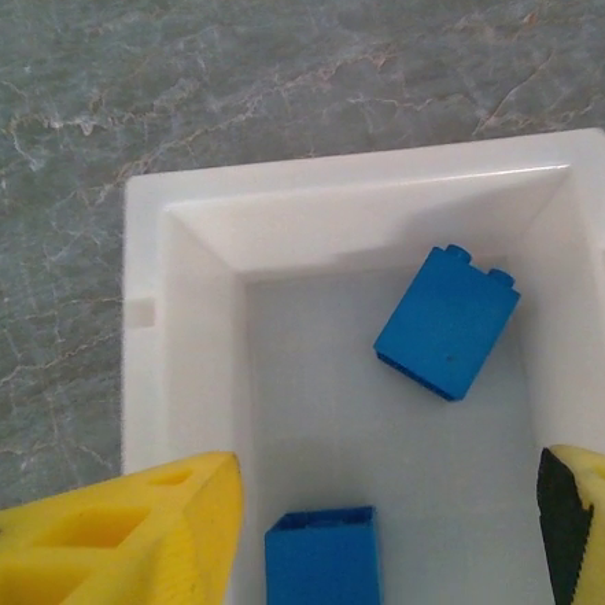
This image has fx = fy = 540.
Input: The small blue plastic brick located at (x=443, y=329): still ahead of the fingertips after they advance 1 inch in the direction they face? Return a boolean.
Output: true
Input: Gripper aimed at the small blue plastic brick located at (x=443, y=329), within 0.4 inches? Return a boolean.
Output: false
